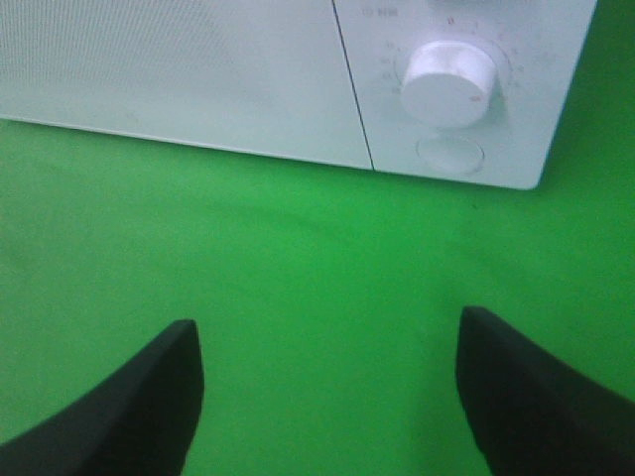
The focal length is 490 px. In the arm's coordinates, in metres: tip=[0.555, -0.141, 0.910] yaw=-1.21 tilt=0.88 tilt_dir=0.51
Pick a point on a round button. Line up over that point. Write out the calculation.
Round button: pixel (449, 154)
Spot straight below the gripper: (361, 423)
Offset right in the picture ≈ 0.055 m
Offset up in the picture ≈ 0.123 m
Picture right, in the arm's axes = (cos(yaw), sin(yaw)) = (cos(-1.21), sin(-1.21)) = (0.353, -0.936)
Picture up, in the arm's axes = (-sin(yaw), cos(yaw)) = (0.936, 0.353)
Move = offset right × picture right + offset up × picture up = 0.055 × (0.353, -0.936) + 0.123 × (0.936, 0.353) = (0.135, -0.008) m
New position = tip + move = (0.555, -0.141) + (0.135, -0.008) = (0.690, -0.149) m
Distance to move = √(0.135² + (-0.008)²) = 0.135 m
Already lined up (within 0.02 m)? 0.135 ≥ 0.02, so no
